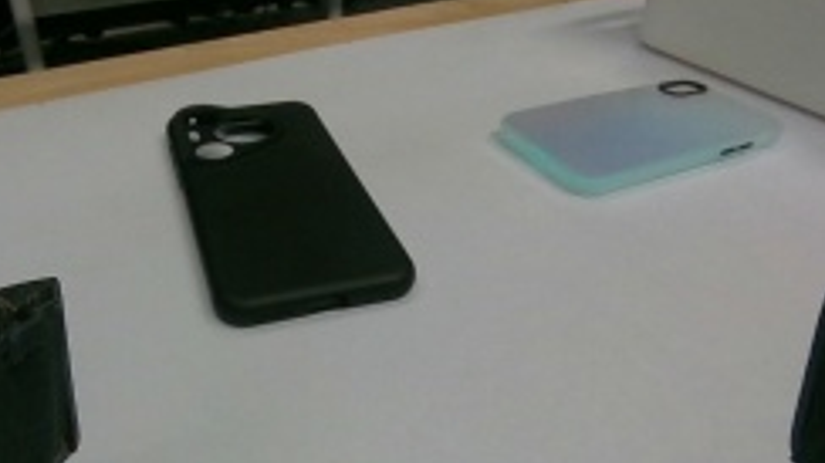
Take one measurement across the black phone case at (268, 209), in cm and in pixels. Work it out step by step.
Physical size ≈ 7.7 cm
Edge pixels: (195, 230), (361, 183)
Size in the image = √((361 − 195)² + (230 − 183)²) = 173 px
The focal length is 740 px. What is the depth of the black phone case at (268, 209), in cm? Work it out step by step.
Depth = focal length × physical size ÷ size in the image = 740 × 7.7 ÷ 173 = 32.9 cm
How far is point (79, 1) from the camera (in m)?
1.635
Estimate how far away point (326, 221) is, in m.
0.304
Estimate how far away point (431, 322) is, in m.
0.272
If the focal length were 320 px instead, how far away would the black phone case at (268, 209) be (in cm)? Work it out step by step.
Depth = focal length × physical size ÷ size in the image = 320 × 7.7 ÷ 173 = 14.2 cm
